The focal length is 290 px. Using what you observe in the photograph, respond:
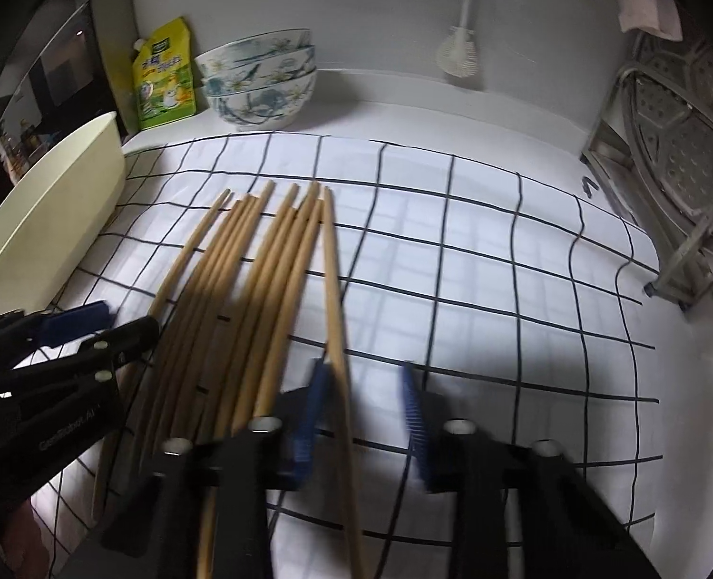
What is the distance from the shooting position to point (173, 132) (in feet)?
0.993

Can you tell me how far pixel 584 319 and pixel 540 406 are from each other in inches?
2.71

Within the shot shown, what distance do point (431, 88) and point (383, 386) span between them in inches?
12.93

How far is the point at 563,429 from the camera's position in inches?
4.10

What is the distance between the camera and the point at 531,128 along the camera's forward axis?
10.71 inches

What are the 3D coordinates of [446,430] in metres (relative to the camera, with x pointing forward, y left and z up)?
(0.074, -0.026, -0.040)

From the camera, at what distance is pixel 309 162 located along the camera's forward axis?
197 millimetres

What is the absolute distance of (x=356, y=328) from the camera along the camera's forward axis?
0.456 ft

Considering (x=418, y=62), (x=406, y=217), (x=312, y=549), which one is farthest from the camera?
(x=418, y=62)

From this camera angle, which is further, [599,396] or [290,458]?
[599,396]

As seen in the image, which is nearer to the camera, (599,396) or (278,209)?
(599,396)

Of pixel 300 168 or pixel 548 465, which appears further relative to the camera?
pixel 300 168

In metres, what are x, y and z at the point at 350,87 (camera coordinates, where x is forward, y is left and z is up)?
(0.297, 0.008, 0.250)

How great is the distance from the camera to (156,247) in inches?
6.79

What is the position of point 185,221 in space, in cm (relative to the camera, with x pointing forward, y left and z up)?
(18.5, 12.6, 5.1)

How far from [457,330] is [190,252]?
0.547 feet

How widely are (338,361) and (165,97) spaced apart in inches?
18.13

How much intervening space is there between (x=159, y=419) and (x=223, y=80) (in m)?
0.262

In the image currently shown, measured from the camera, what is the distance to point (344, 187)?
19.4cm

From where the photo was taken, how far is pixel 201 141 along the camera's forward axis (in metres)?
0.222

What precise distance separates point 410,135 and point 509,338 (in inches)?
8.58

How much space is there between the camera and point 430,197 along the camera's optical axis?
18.1 cm

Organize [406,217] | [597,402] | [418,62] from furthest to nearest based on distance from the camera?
[418,62], [406,217], [597,402]
